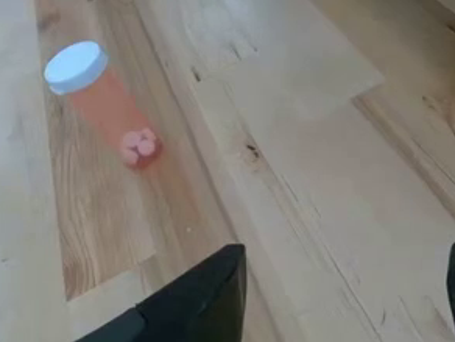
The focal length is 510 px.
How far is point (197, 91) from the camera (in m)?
0.286
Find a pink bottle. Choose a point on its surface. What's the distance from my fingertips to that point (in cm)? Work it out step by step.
Where the fingertips would meet: at (353, 263), depth ≈ 10.9 cm
Pink bottle: at (81, 77), depth ≈ 21.5 cm
Forward = object depth - fingertip depth = 21.5 - 10.9 = 10.6 cm
Right of the fingertips ≈ -10.6 cm
Down from the fingertips ≈ -6.1 cm
Distance = √(forward² + right² + down²) = √(10.6² + (-10.6)² + (-6.1)²) = 16.2 cm
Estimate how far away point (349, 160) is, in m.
0.224
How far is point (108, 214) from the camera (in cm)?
24.5
